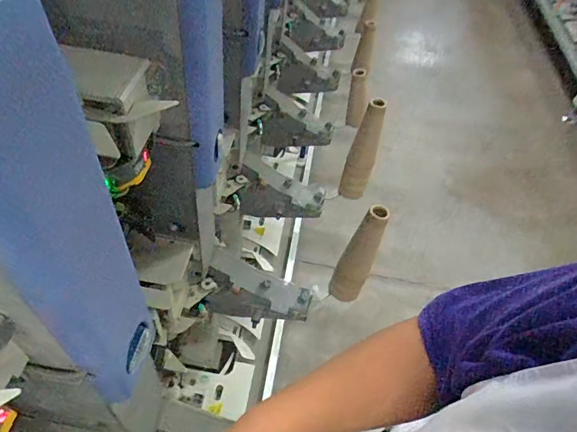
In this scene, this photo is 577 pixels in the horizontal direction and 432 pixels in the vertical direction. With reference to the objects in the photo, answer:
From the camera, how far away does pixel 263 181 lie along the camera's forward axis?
3.597 ft

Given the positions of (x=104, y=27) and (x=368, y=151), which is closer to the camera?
(x=104, y=27)

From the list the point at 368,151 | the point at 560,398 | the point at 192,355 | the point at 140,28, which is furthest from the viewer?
the point at 192,355

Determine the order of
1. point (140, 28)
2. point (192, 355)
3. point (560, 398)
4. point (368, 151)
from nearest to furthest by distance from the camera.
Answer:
point (560, 398)
point (140, 28)
point (368, 151)
point (192, 355)

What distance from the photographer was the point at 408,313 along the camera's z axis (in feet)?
5.359

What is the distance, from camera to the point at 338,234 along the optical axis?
187.2cm

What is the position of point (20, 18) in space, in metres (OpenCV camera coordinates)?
(-0.128, -0.094, 0.203)

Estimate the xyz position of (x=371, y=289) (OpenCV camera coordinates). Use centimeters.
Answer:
(33.1, 29.7, 167.5)

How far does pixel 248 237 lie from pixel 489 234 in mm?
1137

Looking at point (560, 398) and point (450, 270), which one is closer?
point (560, 398)

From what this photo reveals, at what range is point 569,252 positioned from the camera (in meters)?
1.942

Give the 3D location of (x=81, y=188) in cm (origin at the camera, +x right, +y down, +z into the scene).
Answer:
(-13.7, -1.8, 27.7)

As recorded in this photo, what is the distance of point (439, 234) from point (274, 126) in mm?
959

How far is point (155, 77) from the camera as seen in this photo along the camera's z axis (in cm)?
49.2

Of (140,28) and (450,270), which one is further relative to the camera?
(450,270)

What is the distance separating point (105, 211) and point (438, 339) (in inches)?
11.50

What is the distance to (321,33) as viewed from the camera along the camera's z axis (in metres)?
1.785

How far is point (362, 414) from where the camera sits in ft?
1.213

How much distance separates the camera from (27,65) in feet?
0.719

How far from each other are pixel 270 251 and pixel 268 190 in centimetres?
47.3

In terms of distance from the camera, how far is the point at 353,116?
4.375ft

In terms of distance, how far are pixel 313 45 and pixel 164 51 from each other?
152.6 centimetres

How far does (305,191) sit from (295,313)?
351mm
